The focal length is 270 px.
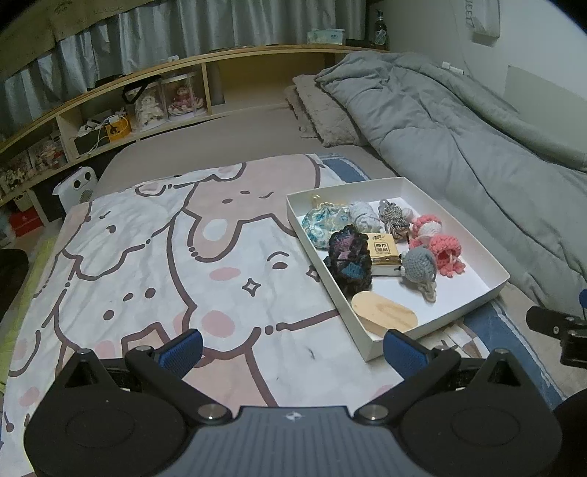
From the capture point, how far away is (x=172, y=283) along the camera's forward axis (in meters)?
0.404

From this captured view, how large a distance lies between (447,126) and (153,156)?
942 millimetres

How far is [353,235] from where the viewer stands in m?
0.366

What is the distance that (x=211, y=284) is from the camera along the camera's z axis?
0.404 m

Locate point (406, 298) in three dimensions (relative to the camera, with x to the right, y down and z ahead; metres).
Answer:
(0.164, 0.044, 0.369)

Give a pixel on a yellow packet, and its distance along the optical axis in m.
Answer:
(383, 251), 0.398 m

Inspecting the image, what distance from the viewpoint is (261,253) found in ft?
1.484

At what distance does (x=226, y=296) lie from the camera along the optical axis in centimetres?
38.8

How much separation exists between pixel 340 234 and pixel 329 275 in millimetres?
63

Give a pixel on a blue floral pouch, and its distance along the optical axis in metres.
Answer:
(323,222), 0.453 metres

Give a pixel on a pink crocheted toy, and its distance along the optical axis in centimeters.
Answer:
[445, 252], 38.7 centimeters

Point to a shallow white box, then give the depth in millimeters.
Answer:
(473, 252), 397 millimeters

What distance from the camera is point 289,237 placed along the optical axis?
18.92 inches

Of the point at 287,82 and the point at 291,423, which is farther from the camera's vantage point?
the point at 287,82

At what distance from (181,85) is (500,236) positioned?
4.169ft

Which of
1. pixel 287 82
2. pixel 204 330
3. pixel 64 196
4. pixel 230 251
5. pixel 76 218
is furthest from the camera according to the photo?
pixel 287 82

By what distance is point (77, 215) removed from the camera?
0.546 metres

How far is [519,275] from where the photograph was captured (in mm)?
376

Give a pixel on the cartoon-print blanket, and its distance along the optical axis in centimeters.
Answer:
(146,264), 43.4 centimeters

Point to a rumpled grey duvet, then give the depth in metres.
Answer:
(458, 124), 0.566 metres

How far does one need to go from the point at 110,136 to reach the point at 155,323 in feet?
3.634

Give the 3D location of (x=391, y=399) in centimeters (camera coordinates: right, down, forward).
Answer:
(2.7, 3.6, 6.5)

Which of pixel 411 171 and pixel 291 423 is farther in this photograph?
pixel 411 171
